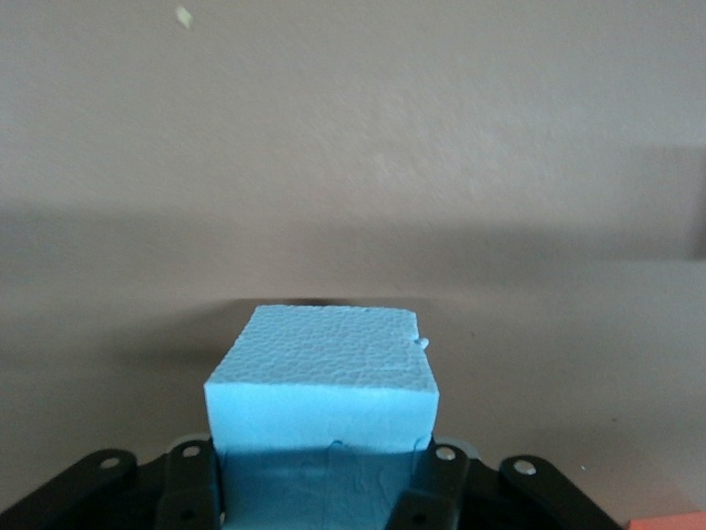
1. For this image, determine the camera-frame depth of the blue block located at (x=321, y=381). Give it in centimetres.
11.0
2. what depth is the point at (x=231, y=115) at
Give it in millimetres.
169
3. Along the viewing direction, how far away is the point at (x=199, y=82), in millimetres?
164
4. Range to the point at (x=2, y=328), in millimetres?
162
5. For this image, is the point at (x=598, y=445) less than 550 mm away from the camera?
Yes
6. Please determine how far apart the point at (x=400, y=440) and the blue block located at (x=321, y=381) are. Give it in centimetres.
2.6
